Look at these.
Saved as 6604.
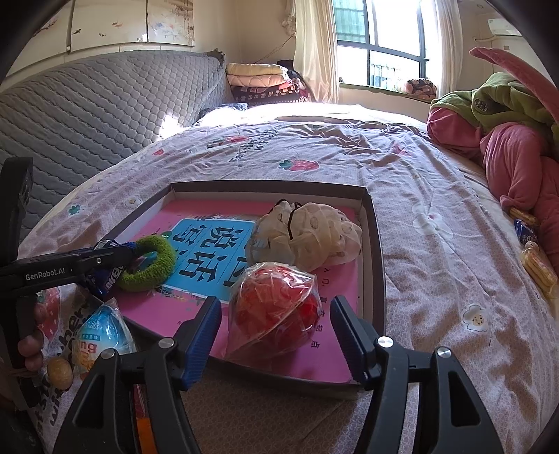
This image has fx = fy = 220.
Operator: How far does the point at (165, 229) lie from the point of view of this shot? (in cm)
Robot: 26.1
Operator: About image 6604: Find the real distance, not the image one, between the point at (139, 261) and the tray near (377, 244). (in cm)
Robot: 24.1
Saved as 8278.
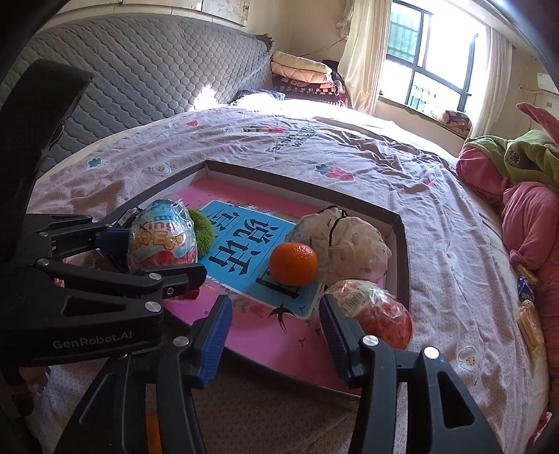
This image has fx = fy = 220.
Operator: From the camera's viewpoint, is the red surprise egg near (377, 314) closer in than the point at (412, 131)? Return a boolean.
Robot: true
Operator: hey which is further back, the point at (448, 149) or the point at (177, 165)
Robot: point at (448, 149)
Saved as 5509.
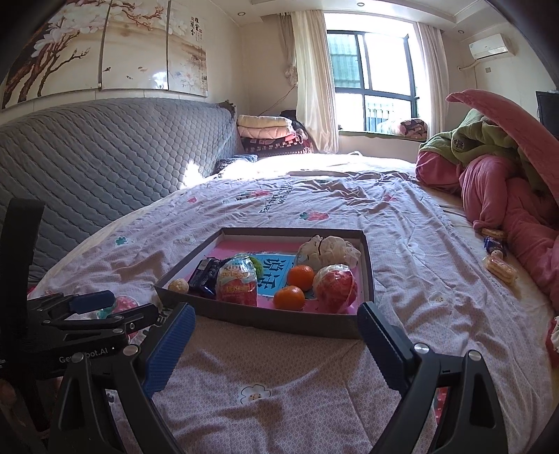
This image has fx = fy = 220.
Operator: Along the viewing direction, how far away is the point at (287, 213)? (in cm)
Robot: 57.0
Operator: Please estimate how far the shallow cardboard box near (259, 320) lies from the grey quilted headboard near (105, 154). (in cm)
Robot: 88.3
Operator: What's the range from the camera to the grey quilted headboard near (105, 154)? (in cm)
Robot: 59.6
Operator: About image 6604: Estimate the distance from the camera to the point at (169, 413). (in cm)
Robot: 4.0
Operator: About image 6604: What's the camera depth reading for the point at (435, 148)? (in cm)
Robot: 46.6
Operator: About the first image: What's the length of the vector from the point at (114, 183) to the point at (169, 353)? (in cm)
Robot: 55.5
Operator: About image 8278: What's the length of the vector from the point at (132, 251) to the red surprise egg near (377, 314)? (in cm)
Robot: 15.8
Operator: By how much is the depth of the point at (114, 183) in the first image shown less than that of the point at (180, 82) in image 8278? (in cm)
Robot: 27.2
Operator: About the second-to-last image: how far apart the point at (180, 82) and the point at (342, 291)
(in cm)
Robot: 106.4
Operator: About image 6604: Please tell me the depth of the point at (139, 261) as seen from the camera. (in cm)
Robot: 20.6
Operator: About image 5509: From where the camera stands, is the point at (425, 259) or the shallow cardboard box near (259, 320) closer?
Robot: shallow cardboard box near (259, 320)
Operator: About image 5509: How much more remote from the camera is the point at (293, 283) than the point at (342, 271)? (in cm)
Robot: 4.6
